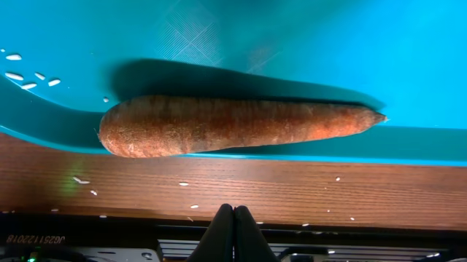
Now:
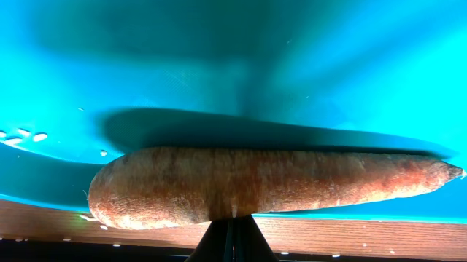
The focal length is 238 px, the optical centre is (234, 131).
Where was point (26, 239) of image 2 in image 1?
[13, 211]
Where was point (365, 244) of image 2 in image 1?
[328, 210]
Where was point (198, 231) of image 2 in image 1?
[181, 198]
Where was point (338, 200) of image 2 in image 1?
[292, 137]
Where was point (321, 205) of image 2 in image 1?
[279, 141]
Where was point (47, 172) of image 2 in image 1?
[55, 117]
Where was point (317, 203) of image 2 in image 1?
[276, 139]
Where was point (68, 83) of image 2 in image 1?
[86, 31]
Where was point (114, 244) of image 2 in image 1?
[100, 216]
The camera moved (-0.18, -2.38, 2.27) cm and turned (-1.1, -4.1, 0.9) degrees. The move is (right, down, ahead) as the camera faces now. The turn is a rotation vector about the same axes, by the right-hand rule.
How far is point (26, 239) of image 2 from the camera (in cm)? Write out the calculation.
Match in image 1: (13, 211)
Lens distortion: small
Corrected for the turn = (13, 211) rotated by (1.1, 4.1, -0.9) degrees = (45, 204)
Parallax in y = 204 - 239 = -35 px
Pixels from centre = 204 - 131 = 73 px
Depth = (focal length * move down - pixels from centre * move ahead) / parallax = (238 * (-2.38) - 73 * 2.27) / (-35) = (-566.44 - 165.71) / (-35) = -732.15 / (-35) = 20.9 cm
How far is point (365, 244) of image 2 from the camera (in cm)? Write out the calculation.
Match in image 1: (328, 210)
Lens distortion: small
Corrected for the turn = (328, 210) rotated by (1.1, 4.1, -0.9) degrees = (349, 206)
Parallax in y = 206 - 244 = -38 px
Pixels from centre = 206 - 131 = 75 px
Depth = (focal length * move down - pixels from centre * move ahead) / parallax = (238 * (-2.38) - 75 * 2.27) / (-38) = (-566.44 - 170.25) / (-38) = -736.69 / (-38) = 19.4 cm
